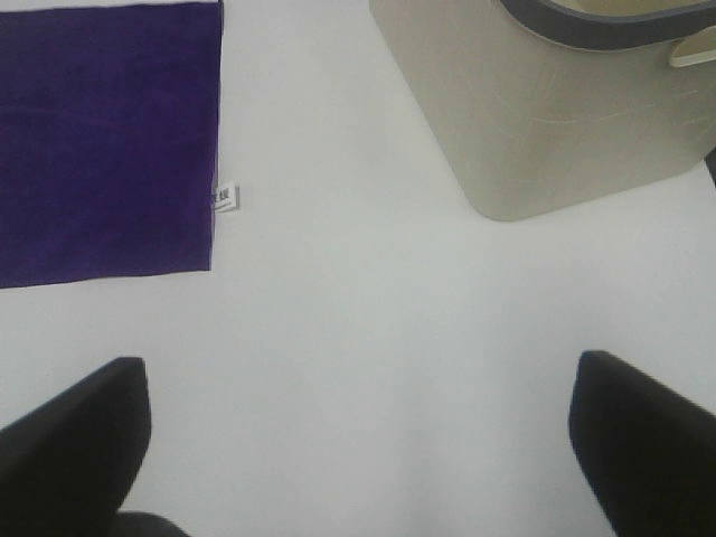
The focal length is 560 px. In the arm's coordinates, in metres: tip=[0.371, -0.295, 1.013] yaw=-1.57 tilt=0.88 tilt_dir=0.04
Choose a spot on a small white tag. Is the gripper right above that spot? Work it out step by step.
Small white tag: at (225, 198)
Where the gripper would land: (364, 508)
Gap right in the image ≈ -0.112 m
Gap up in the image ≈ 0.229 m
Image right, in the arm's axes = (cos(yaw), sin(yaw)) = (cos(-1.57), sin(-1.57)) = (0.001, -1.000)
Image up, in the arm's axes = (-sin(yaw), cos(yaw)) = (1.000, 0.001)
Move = gap right × image right + gap up × image up = -0.112 × (0.001, -1.000) + 0.229 × (1.000, 0.001) = (0.229, 0.112) m
Target = tip + move = (0.371, -0.295) + (0.229, 0.112) = (0.600, -0.183) m
Distance to move = √(0.229² + 0.112²) = 0.255 m
Lined up (within 0.02 m)? 0.255 ≥ 0.02, so no
